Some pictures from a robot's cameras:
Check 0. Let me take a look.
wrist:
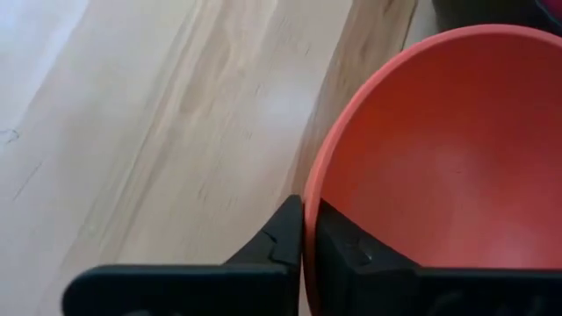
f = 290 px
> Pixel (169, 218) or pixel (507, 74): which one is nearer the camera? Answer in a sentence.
When pixel (169, 218) and pixel (507, 74) are compared by distance to the camera, the closer is pixel (507, 74).
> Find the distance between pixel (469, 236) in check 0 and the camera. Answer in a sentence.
The estimated depth of pixel (469, 236) in check 0 from the camera is 13.4 centimetres.
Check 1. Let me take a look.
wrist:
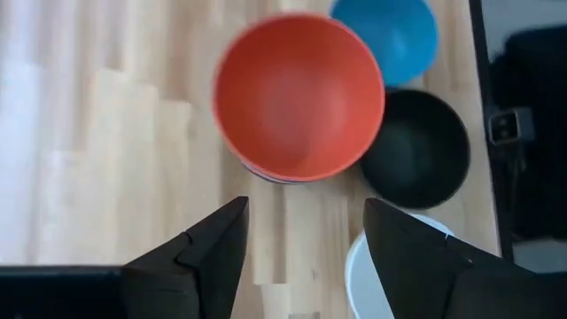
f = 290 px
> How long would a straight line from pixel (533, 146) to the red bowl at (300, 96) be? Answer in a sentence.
From pixel (533, 146) to the red bowl at (300, 96) it is 41.9 centimetres.
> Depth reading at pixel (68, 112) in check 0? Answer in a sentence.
The image puts pixel (68, 112) in check 0 at a depth of 14.1 centimetres.
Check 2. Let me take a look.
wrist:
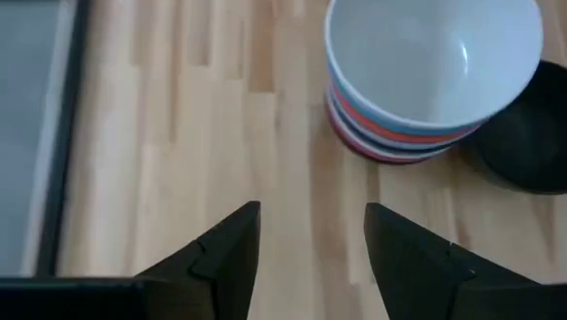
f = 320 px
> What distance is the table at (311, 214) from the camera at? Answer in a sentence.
The distance from the camera to the table at (311, 214) comes out to 39.1 centimetres.
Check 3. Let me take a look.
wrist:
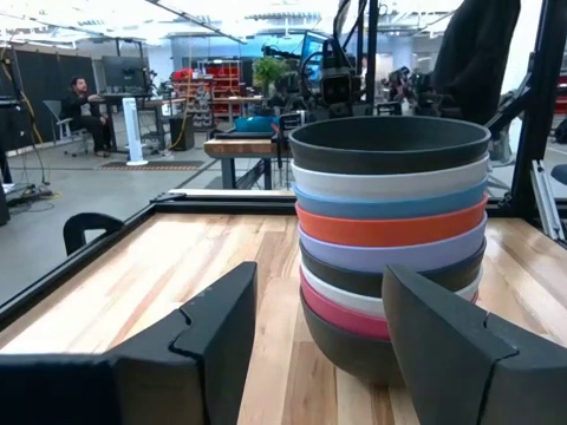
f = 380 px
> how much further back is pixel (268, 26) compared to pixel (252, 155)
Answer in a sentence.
From the viewpoint, pixel (268, 26) is farther than pixel (252, 155) by approximately 311.4 centimetres.
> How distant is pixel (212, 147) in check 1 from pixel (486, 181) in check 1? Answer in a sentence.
Between pixel (486, 181) in check 1 and pixel (212, 147) in check 1, the distance is 41.6 centimetres.
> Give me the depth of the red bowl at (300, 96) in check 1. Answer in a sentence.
Along the camera's viewing axis, the red bowl at (300, 96) in check 1 is 28.9 centimetres out.
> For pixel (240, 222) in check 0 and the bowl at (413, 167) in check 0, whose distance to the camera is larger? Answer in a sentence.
Depth comparison of pixel (240, 222) in check 0 and the bowl at (413, 167) in check 0: the farther is pixel (240, 222) in check 0.
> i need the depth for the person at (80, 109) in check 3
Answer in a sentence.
From the look of it, the person at (80, 109) in check 3 is 492.7 centimetres from the camera.
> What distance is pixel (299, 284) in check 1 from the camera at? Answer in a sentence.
Pixel (299, 284) in check 1 appears at a camera distance of 38.2 centimetres.
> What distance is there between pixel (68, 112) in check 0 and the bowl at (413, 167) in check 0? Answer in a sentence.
The estimated distance from the bowl at (413, 167) in check 0 to pixel (68, 112) in check 0 is 16.9 centimetres.
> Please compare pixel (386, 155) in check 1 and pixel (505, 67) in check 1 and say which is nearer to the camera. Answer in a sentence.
Measured from the camera, the closer of pixel (386, 155) in check 1 and pixel (505, 67) in check 1 is pixel (386, 155) in check 1.
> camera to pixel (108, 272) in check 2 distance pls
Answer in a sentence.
Looking through the camera, pixel (108, 272) in check 2 is about 38.7 centimetres away.
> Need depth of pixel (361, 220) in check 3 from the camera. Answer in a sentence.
The depth of pixel (361, 220) in check 3 is 24.3 centimetres.
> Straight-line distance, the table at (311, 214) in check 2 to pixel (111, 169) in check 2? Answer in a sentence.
A straight line from the table at (311, 214) in check 2 to pixel (111, 169) in check 2 would be 26.8 centimetres long.
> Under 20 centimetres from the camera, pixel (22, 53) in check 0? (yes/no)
yes
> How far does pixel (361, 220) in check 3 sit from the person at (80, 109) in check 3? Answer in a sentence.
Taking depth into account, the person at (80, 109) in check 3 and pixel (361, 220) in check 3 are 553.7 centimetres apart.
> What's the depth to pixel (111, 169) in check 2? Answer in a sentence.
In camera coordinates, pixel (111, 169) in check 2 has a depth of 41.8 centimetres.
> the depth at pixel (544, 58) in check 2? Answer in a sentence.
In camera coordinates, pixel (544, 58) in check 2 has a depth of 42.4 centimetres.
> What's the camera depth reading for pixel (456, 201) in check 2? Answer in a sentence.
The depth of pixel (456, 201) in check 2 is 38.5 centimetres.
